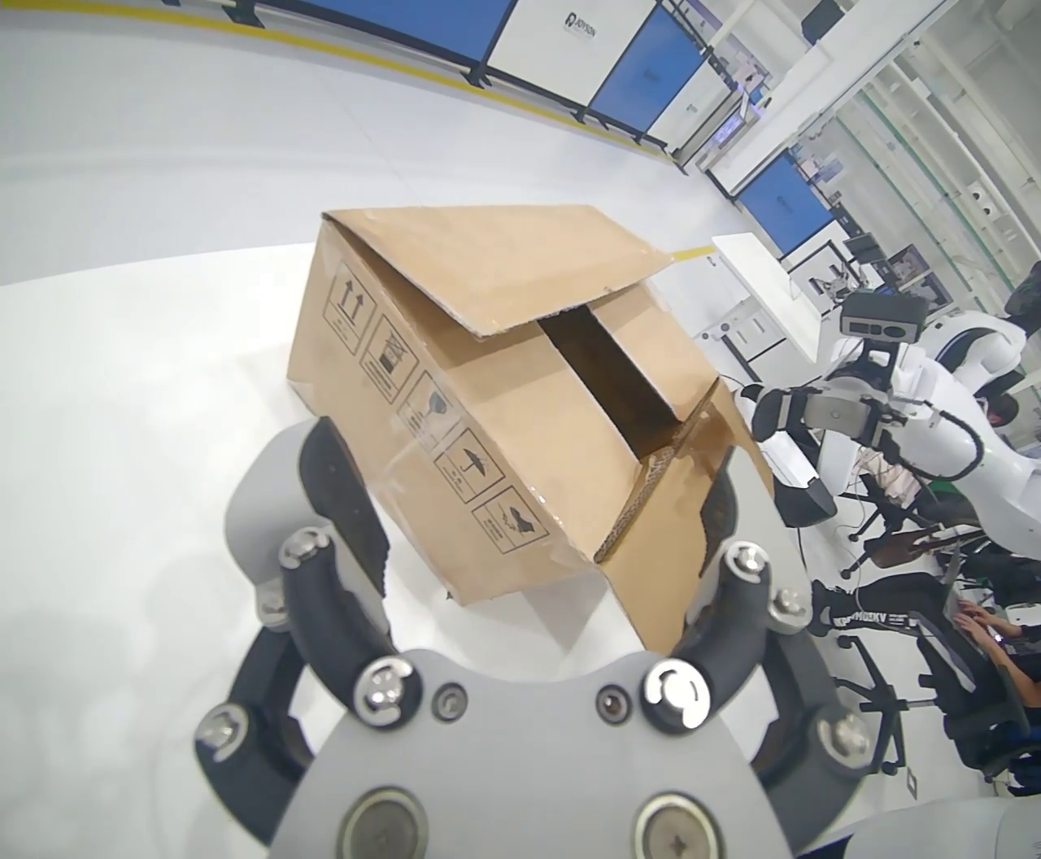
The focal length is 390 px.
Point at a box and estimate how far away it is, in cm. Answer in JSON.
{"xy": [507, 383], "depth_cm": 23.1}
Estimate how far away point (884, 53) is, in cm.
357.5
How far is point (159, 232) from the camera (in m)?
0.954
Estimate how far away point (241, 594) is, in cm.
23.8
